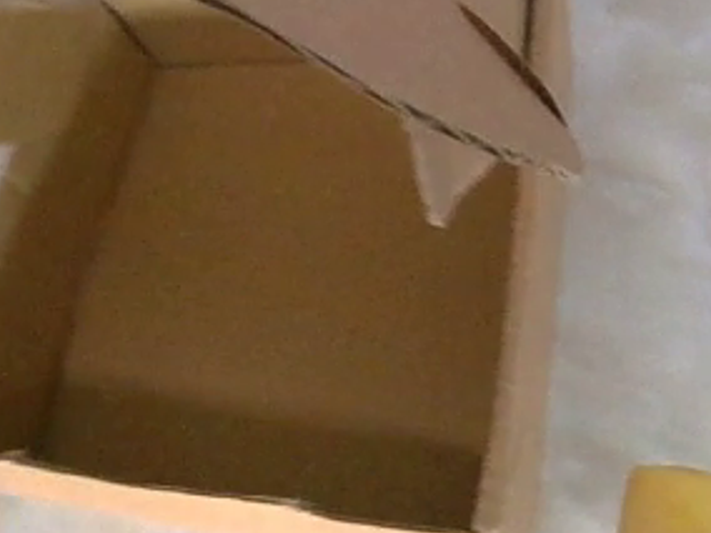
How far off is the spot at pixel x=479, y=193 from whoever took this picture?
Roughly 11.4 inches.
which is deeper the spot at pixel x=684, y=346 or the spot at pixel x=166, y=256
The spot at pixel x=166, y=256 is further away.
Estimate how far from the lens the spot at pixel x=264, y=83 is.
12.9 inches.
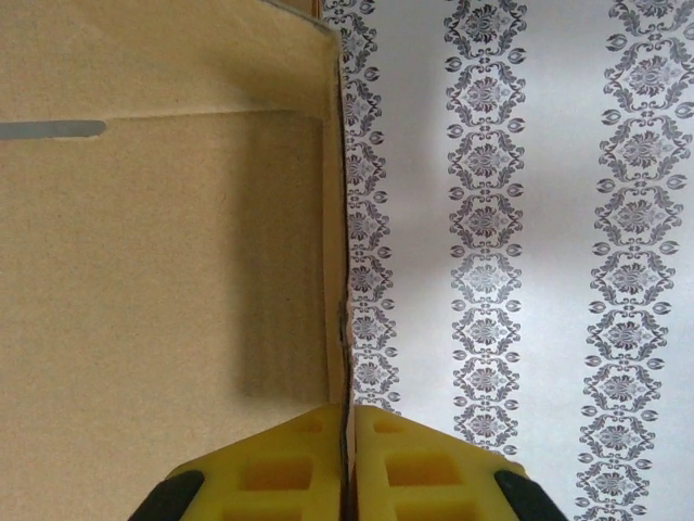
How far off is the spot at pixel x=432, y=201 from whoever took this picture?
Roughly 17.1 inches.
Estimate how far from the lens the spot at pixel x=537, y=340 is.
17.6 inches.
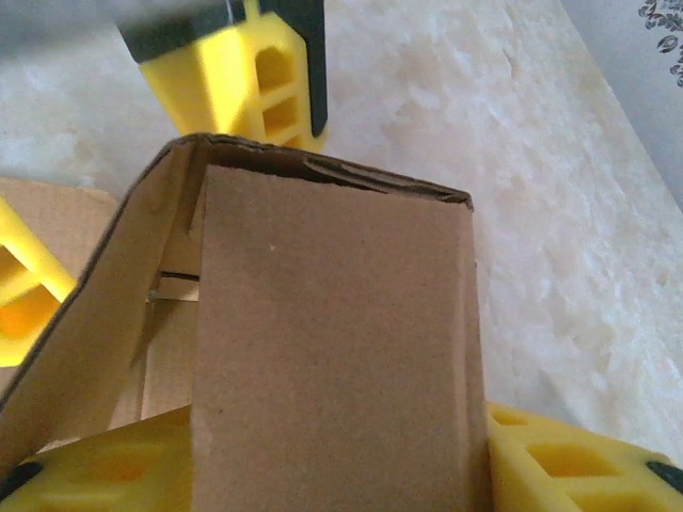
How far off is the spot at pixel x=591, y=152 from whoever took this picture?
Roughly 14.1 inches.
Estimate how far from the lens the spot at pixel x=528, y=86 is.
13.5 inches.
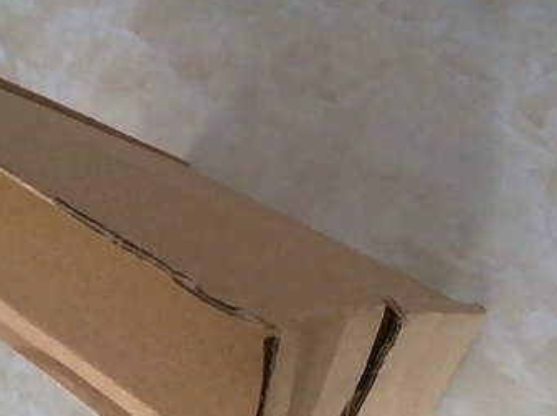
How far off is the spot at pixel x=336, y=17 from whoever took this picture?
Roughly 11.6 inches.
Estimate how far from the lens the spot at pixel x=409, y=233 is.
10.7 inches.
